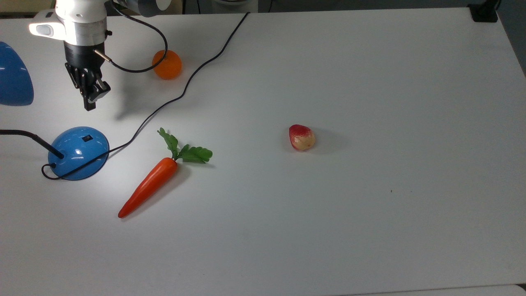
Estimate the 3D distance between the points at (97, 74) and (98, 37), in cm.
8.8
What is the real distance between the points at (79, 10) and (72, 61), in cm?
11.5
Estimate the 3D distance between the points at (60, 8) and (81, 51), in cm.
8.4
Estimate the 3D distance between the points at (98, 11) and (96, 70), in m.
0.124
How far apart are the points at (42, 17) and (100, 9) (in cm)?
11.0
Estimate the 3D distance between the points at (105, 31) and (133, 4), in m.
0.078
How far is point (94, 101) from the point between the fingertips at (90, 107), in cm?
2.9
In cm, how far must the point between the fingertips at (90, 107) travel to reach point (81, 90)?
5.2
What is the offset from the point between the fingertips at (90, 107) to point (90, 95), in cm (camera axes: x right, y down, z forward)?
2.6, -2.0, -5.3
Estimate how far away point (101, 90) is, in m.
0.763
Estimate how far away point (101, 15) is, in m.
0.685
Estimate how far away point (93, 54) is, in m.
0.727
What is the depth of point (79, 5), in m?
0.645
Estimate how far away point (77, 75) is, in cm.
77.4
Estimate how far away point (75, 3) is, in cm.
64.1
